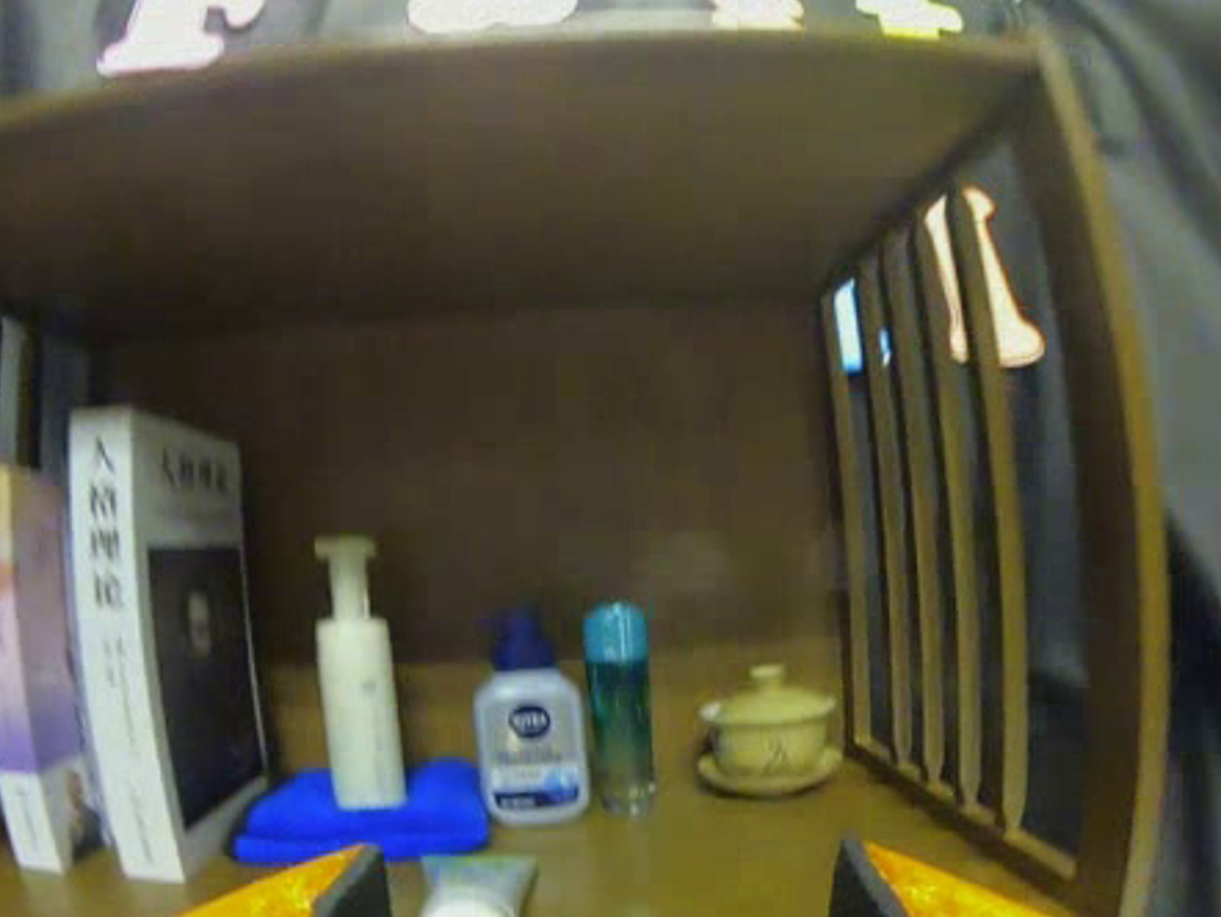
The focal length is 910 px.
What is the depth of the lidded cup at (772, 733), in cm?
54.6
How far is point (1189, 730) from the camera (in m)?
0.883
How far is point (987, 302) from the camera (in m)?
0.381
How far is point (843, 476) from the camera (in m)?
0.600
